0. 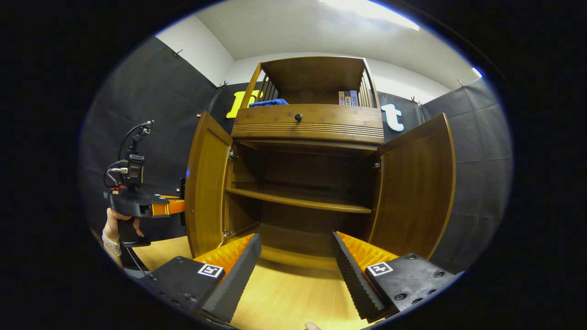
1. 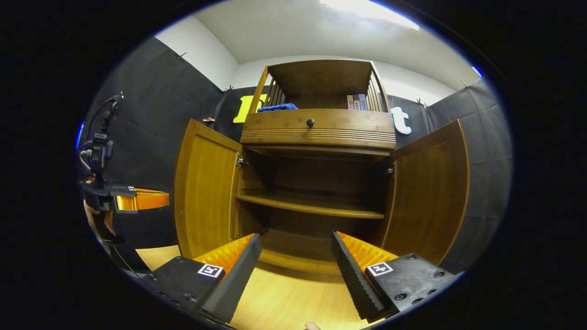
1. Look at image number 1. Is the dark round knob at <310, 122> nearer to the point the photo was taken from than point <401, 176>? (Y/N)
N
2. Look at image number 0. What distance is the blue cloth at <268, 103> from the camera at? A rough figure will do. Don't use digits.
sixty centimetres
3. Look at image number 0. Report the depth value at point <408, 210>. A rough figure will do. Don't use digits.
twenty-one centimetres
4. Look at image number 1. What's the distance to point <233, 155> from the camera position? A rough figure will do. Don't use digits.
fifty-two centimetres
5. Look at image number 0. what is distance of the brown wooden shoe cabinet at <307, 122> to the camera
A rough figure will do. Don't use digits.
forty-nine centimetres
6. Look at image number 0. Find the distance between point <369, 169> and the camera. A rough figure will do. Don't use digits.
fifty centimetres
